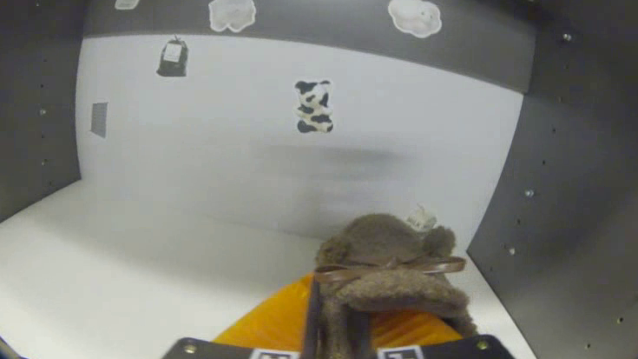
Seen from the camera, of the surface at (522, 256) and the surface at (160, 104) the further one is the surface at (160, 104).
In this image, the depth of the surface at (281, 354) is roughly 7 cm.
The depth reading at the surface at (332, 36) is 20 cm.
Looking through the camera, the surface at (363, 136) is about 24 cm away.
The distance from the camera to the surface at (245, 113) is 23 cm.
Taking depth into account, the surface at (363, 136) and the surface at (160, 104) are 20 cm apart.
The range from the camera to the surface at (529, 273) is 17 cm.
